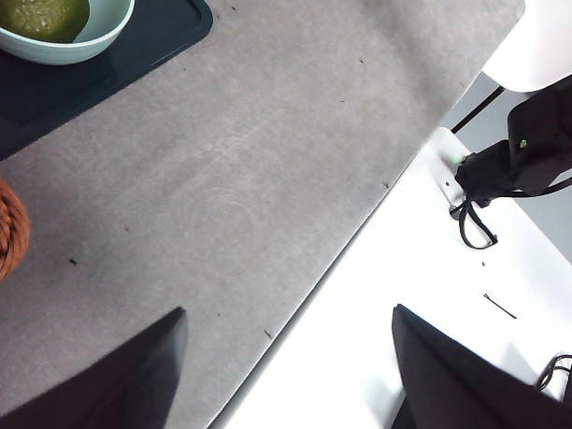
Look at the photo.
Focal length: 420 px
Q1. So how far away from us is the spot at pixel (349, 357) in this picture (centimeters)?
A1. Measured from the camera, the spot at pixel (349, 357) is 38 centimetres away.

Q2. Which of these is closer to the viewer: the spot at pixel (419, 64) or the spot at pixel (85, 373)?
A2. In the comparison between the spot at pixel (419, 64) and the spot at pixel (85, 373), the closer to the camera is the spot at pixel (85, 373).

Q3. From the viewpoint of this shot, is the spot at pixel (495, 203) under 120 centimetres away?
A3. Yes.

